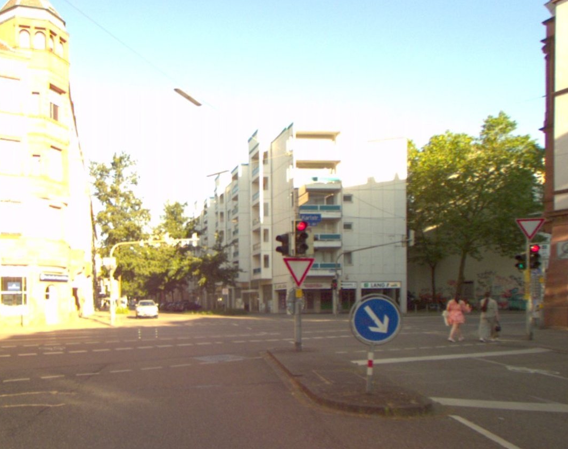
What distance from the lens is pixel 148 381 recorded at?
855 centimetres

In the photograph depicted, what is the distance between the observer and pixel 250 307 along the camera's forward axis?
6073 centimetres

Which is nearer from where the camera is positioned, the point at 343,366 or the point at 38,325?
the point at 343,366

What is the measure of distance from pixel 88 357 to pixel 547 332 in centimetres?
1879

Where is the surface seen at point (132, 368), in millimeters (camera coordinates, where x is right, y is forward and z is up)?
(-3323, 10189, -3177)

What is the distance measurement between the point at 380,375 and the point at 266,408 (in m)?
3.96

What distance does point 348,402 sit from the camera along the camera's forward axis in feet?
22.7

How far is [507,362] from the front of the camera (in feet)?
45.3

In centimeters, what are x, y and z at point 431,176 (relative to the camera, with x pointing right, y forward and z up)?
(1297, 5464, 412)

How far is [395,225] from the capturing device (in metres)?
54.1

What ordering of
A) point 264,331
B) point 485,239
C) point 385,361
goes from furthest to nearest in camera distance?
1. point 485,239
2. point 264,331
3. point 385,361

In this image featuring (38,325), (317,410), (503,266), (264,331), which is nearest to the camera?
(317,410)

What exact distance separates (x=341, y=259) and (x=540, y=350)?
3459 centimetres

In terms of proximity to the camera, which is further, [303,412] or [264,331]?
[264,331]

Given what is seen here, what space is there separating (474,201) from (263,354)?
5765 cm

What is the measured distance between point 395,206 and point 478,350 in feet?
126

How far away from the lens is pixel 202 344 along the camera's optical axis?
15.4m

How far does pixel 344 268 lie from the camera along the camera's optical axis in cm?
5057

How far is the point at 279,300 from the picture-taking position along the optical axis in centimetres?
5360

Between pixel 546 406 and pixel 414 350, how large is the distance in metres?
7.81

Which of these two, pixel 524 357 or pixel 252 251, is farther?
pixel 252 251

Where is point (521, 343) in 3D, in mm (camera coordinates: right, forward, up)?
(7502, 18955, -4162)

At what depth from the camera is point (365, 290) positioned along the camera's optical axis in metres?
57.1
